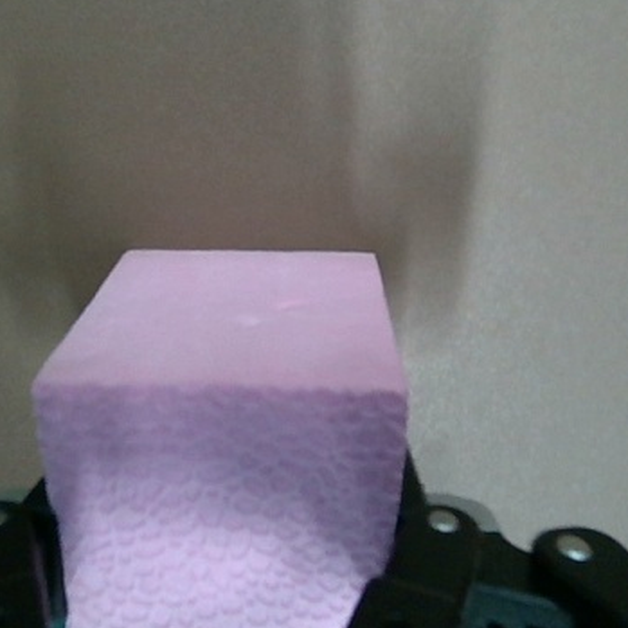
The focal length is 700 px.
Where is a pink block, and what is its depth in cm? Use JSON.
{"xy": [222, 402], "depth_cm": 11.1}
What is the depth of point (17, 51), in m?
0.155
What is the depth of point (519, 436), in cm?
17.9
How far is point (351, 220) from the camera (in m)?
0.163
